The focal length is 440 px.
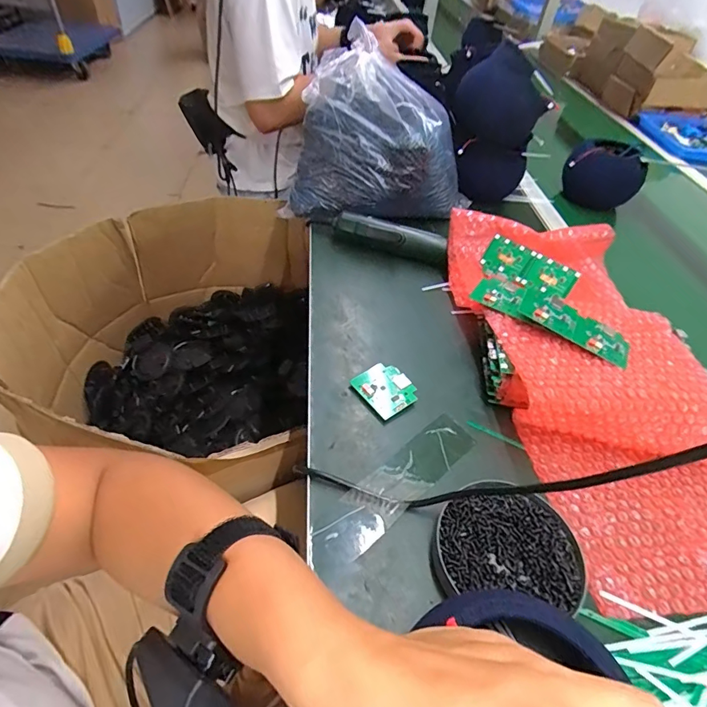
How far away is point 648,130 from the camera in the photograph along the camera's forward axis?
1207mm

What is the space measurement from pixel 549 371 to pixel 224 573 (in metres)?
0.331

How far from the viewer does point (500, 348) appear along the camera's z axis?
454 millimetres

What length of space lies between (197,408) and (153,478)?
729mm

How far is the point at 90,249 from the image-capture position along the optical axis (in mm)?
882

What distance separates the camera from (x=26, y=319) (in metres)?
0.766

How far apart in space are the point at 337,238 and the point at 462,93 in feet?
1.147

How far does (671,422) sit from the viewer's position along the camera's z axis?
0.414 metres

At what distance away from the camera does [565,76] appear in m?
1.530

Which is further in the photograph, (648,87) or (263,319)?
(648,87)

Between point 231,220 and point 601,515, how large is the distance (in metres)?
0.910

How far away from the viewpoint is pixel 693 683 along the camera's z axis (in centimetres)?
30.8

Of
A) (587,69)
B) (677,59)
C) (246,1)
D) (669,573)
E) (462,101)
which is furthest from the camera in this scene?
(587,69)

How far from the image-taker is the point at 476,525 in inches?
13.99

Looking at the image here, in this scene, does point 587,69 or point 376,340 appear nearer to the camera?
point 376,340

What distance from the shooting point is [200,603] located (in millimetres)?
233

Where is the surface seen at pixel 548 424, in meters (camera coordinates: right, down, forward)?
(0.185, 0.067, 0.417)

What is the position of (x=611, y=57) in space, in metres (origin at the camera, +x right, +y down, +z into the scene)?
(0.788, -0.902, 1.346)

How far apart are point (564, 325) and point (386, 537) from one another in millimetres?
281

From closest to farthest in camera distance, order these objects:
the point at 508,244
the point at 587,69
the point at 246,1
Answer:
the point at 508,244, the point at 246,1, the point at 587,69

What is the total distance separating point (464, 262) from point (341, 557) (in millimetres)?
413

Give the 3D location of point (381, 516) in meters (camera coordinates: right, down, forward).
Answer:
(0.023, 0.137, 0.372)

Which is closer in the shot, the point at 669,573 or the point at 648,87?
the point at 669,573
